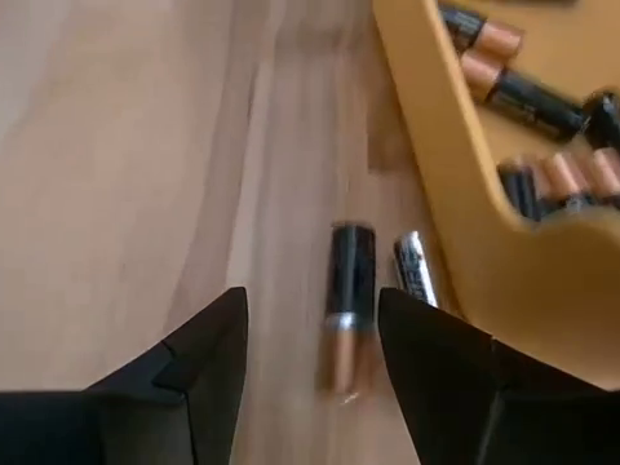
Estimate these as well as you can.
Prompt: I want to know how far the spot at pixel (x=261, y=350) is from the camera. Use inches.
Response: ~4.6 in

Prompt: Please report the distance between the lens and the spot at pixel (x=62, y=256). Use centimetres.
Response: ~12.4 cm

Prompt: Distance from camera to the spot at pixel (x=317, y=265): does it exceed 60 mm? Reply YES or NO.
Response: YES

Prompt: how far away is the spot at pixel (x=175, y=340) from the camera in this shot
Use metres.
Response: ~0.073 m

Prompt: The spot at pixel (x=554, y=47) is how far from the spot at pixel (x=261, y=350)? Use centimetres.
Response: ~17.5 cm

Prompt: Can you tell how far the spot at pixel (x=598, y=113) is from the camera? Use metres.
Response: ~0.163 m

